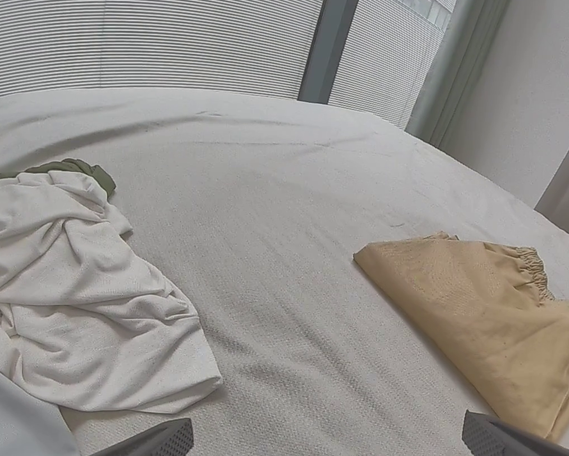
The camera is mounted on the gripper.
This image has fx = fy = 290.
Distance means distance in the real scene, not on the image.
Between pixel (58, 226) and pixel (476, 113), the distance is 2191 mm.
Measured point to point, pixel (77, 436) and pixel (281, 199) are 338 mm apart.
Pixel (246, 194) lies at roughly 394 mm from the camera.
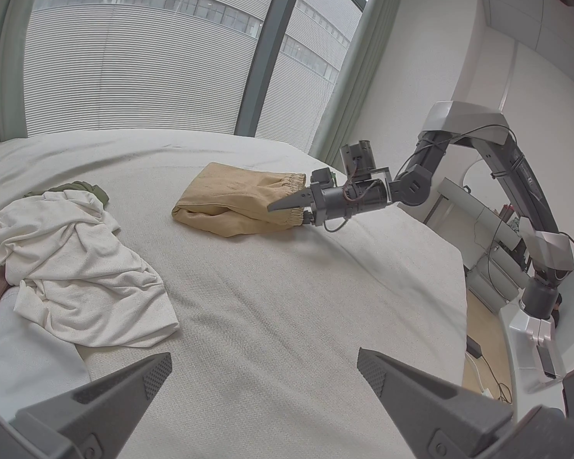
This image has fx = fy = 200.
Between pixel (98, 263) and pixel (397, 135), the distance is 2150 mm.
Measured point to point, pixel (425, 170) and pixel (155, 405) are 457 mm apart.
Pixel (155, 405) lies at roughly 98 mm from the camera.
